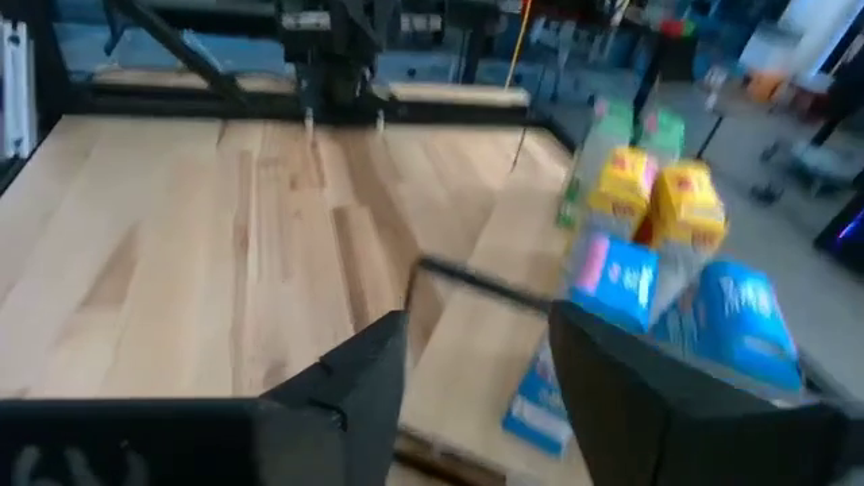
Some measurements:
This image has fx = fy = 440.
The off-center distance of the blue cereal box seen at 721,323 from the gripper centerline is 13.0 cm to the right.
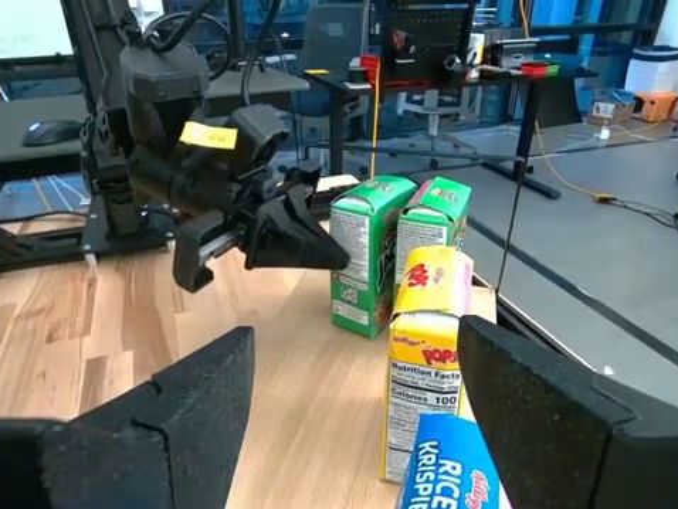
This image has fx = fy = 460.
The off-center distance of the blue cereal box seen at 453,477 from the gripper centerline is 3.2 cm to the right.
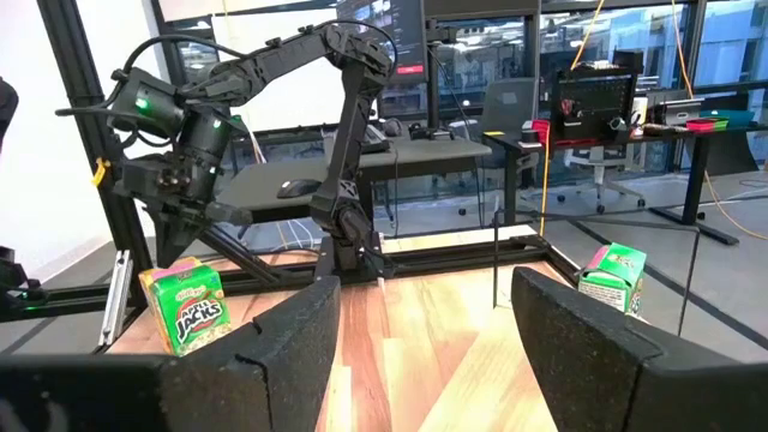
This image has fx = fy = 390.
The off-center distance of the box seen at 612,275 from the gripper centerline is 17.8 cm to the right.
